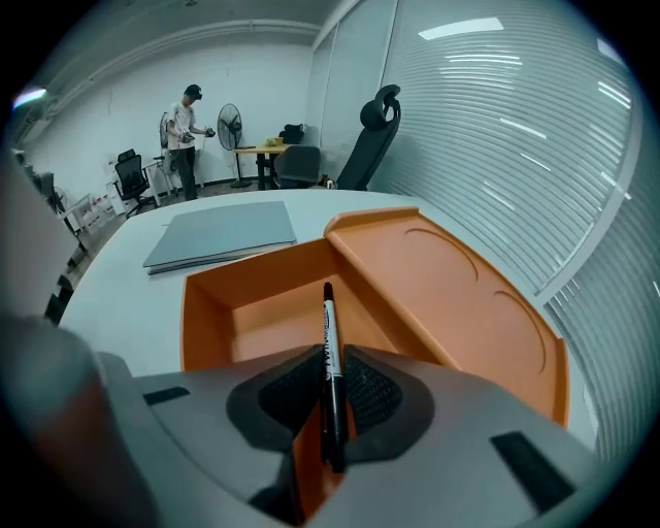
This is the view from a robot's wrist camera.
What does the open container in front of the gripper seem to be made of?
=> It seems to be made of plastic.
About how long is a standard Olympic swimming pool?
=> A standard Olympic swimming pool is 50 metres long.
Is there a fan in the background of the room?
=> Yes, there is a fan standing near the back wall.
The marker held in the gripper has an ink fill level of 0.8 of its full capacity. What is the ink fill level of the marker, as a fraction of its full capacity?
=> The marker's ink fill level is 0.8 of its full capacity.
The pen @ (327,325) — depth, in cm? No need to be exact.
=> 13cm.
So how far away from us is the box @ (211,309) in this picture, in cm? No need to be exact.
=> 11cm.
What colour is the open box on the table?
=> The open box is orange.
